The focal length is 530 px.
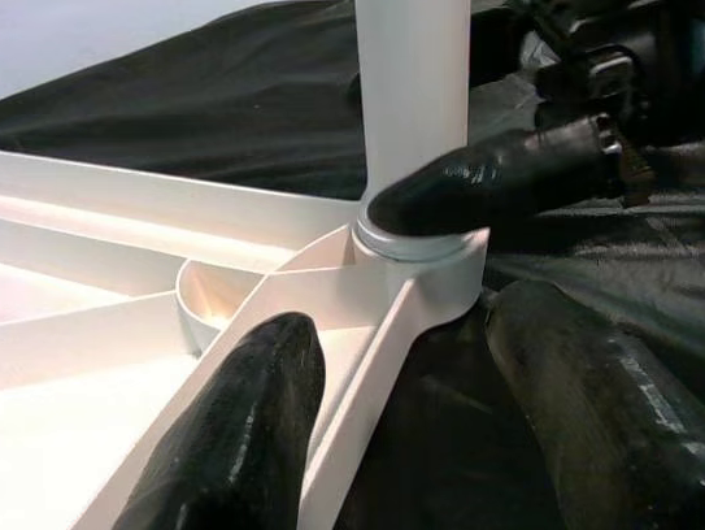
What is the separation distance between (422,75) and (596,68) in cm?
5.0

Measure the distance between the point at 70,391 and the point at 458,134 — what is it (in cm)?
16.8

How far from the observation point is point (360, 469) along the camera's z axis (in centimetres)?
16.7

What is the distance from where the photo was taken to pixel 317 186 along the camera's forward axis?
28.5 centimetres

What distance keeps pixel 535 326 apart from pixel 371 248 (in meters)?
0.110

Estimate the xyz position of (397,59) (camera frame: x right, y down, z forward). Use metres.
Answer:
(0.014, -0.062, 0.157)

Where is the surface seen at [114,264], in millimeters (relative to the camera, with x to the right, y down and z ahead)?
(-106, 0, 238)

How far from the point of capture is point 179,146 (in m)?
0.344

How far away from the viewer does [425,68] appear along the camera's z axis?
15.8 centimetres

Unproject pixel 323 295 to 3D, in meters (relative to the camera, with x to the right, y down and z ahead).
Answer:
(-0.011, 0.012, 0.201)

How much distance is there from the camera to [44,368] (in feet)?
0.654

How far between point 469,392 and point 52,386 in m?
0.154

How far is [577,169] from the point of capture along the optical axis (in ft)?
0.490

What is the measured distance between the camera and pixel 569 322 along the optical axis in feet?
0.255

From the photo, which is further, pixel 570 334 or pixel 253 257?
pixel 253 257

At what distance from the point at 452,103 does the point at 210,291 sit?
0.387 ft

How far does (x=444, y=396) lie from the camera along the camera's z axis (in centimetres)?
18.4

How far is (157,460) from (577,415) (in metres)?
0.053

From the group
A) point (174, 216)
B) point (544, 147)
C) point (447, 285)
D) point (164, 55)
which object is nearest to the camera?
point (544, 147)

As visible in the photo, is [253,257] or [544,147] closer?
[544,147]

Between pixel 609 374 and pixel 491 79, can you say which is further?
pixel 491 79

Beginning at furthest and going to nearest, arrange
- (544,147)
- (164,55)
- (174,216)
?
1. (164,55)
2. (174,216)
3. (544,147)

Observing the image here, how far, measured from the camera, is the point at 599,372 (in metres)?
0.067
